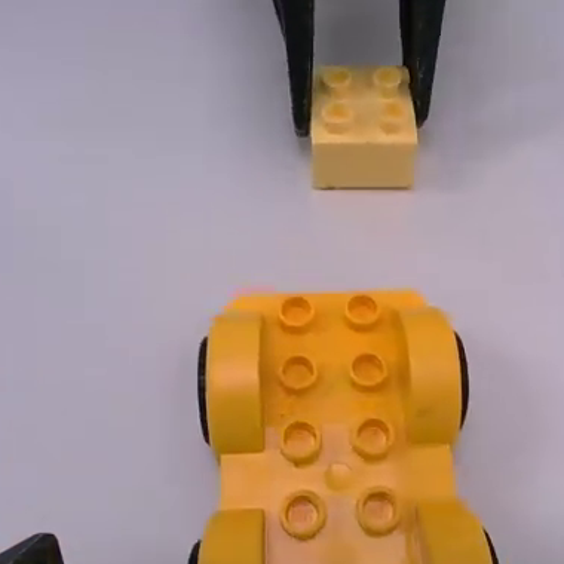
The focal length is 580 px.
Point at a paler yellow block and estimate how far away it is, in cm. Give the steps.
Location: (364, 132)
Endpoints: (363, 69), (363, 187)
Span in pixels = 187 - 69 = 118 px
True span ≈ 3.9 cm
Distance = focal length · true span / span in pixels = 580 · 3.9 / 118 = 19.2 cm
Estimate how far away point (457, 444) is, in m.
0.153
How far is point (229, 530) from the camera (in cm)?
11.3
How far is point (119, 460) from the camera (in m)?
0.147
